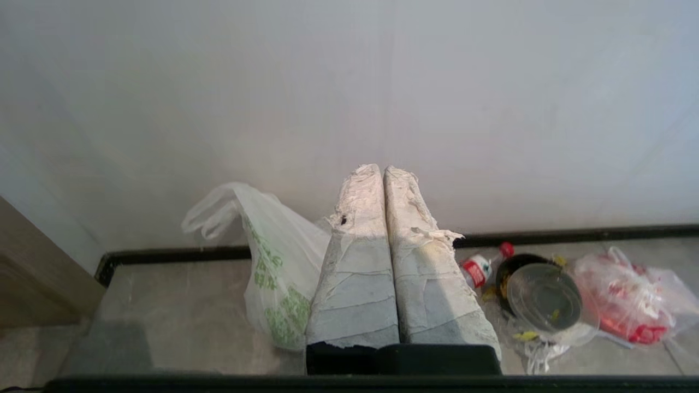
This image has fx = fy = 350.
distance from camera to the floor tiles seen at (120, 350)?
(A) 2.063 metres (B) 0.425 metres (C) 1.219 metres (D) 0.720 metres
D
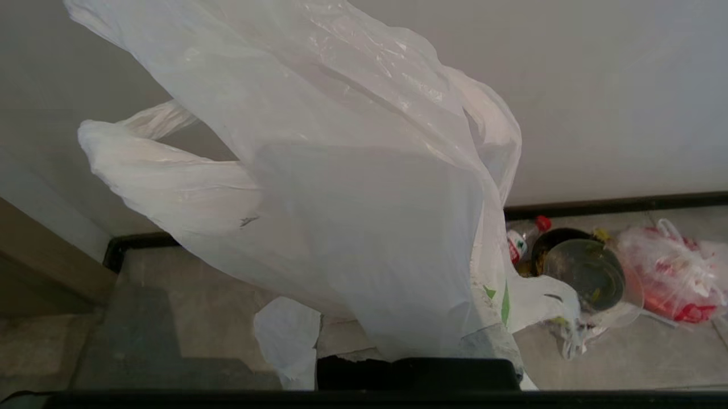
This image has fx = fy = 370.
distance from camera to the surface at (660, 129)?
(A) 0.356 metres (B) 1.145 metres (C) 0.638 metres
C
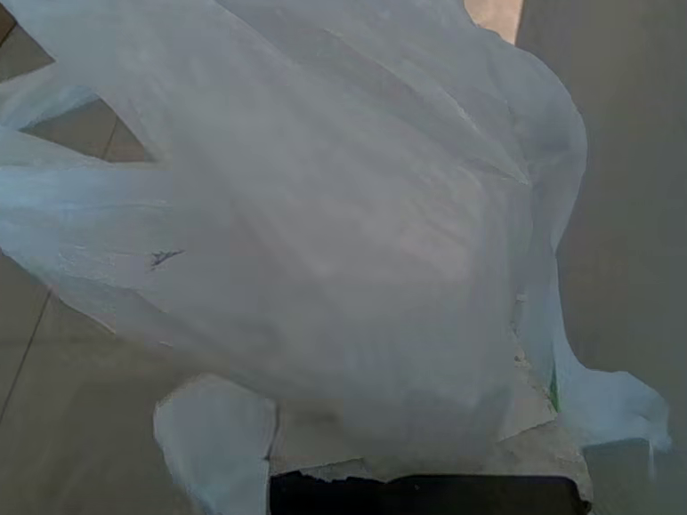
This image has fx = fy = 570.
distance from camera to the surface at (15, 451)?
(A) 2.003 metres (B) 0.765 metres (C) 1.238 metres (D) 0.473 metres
B
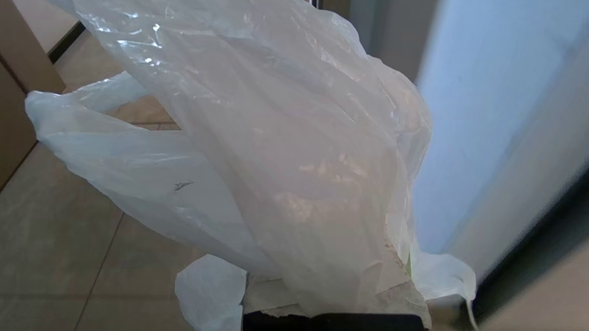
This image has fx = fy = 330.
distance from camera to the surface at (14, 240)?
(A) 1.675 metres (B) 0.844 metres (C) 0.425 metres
B
